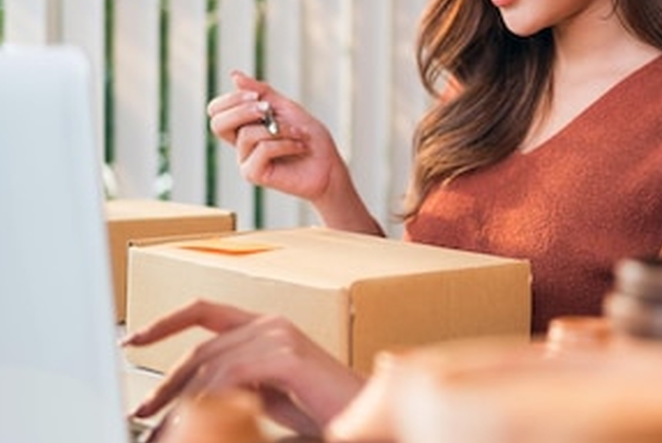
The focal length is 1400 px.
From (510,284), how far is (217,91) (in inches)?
62.4

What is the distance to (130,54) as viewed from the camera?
8.20 feet

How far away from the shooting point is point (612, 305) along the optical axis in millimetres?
553

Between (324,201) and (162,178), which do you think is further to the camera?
(162,178)

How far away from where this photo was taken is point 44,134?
70 centimetres

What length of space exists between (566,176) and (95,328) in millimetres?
818

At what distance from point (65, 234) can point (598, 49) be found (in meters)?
0.93

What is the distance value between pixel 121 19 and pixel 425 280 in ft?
5.08

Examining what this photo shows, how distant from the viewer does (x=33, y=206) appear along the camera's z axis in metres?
0.72

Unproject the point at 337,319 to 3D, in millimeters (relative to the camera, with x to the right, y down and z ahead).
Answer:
(5, 68, 991)

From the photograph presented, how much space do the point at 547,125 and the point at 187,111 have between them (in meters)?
1.16

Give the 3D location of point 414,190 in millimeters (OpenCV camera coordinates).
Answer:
(99, -37, 1670)

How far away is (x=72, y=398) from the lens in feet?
2.45

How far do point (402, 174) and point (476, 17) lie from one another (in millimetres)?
1294

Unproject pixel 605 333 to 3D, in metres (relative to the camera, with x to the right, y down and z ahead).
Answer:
(0.12, 0.05, 0.60)

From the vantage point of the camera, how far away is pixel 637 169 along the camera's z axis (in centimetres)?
139

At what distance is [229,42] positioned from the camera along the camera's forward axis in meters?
2.61

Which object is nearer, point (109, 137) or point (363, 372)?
point (363, 372)

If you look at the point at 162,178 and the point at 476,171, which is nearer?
the point at 476,171

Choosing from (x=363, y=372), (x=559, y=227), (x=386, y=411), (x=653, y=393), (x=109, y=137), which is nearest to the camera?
(x=653, y=393)

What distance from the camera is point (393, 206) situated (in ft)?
9.49

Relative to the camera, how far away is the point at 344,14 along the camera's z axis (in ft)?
9.17

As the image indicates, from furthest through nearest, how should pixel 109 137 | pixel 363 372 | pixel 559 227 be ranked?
pixel 109 137 > pixel 559 227 > pixel 363 372
